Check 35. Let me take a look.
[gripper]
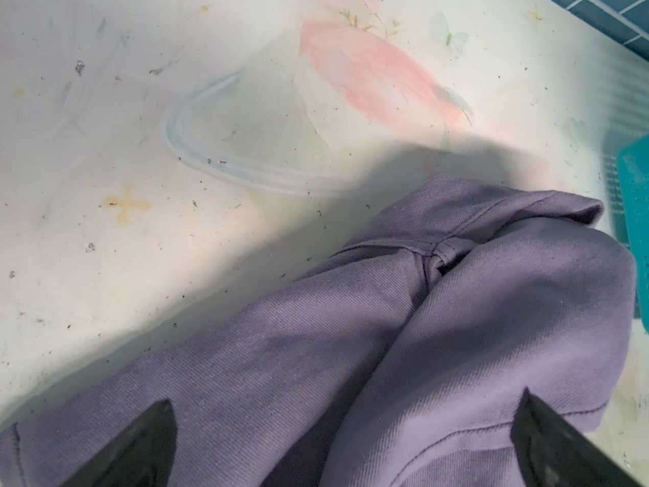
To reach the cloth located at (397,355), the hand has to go right.
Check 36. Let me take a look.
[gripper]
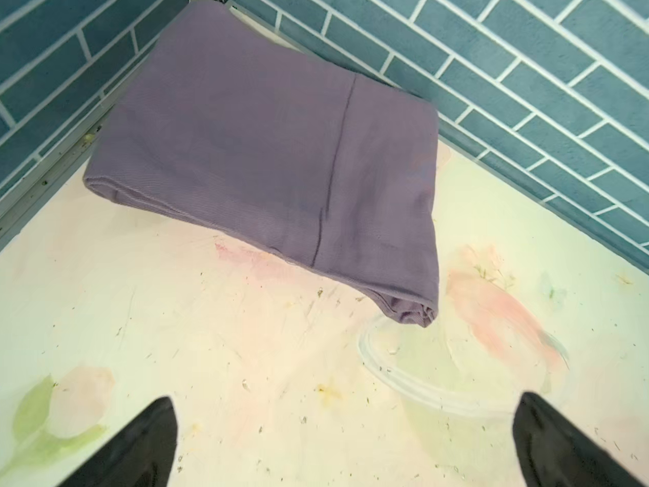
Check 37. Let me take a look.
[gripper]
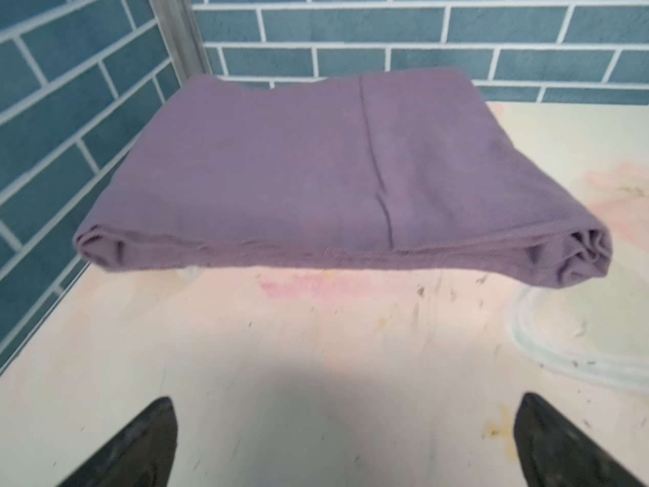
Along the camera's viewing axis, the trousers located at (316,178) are 10.5 in out.
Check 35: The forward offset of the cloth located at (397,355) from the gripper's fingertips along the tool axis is 2.6 in.
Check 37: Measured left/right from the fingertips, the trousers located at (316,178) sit 0.9 in to the left.
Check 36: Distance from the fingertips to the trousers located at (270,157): 11.1 in.
